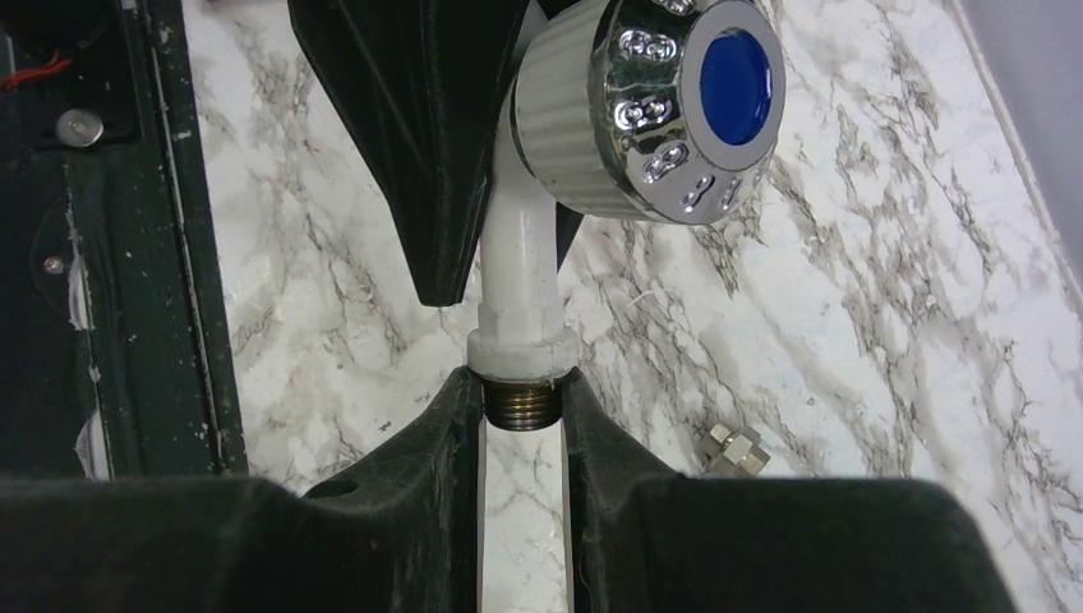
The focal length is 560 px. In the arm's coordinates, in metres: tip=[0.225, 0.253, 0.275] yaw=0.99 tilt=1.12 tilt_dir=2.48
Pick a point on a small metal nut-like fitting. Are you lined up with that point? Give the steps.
Small metal nut-like fitting: pixel (738, 459)
Where the gripper would land if lowered straight down: (525, 380)
Offset right in the picture ≈ 0.176 m
Offset up in the picture ≈ -0.027 m
Picture right, in the arm's axes = (cos(yaw), sin(yaw)) = (cos(0.99), sin(0.99)) = (0.549, 0.836)
Picture up, in the arm's axes = (-sin(yaw), cos(yaw)) = (-0.836, 0.549)
Move = offset right · picture right + offset up · picture up = 0.176 · (0.549, 0.836) + (-0.027) · (-0.836, 0.549) = (0.119, 0.132) m
New position = tip + move = (0.225, 0.253) + (0.119, 0.132) = (0.344, 0.385) m
Length of the move = √(0.119² + 0.132²) = 0.178 m
Lined up (within 0.02 m)? 0.178 ≥ 0.02, so no
